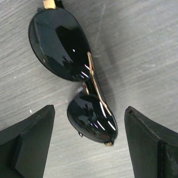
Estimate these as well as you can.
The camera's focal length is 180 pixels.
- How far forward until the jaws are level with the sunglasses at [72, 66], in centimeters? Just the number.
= 2.2
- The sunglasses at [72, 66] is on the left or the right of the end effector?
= left
